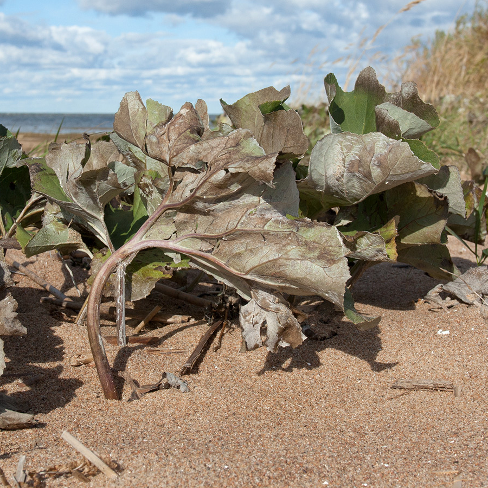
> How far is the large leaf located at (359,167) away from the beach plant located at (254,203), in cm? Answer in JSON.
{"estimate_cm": 12.6}
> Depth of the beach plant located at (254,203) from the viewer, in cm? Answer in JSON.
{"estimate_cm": 73.3}
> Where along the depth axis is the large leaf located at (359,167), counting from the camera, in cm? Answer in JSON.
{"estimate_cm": 77.7}
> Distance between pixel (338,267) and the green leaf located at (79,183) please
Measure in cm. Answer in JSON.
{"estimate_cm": 27.8}
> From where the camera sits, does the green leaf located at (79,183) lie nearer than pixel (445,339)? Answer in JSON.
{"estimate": true}
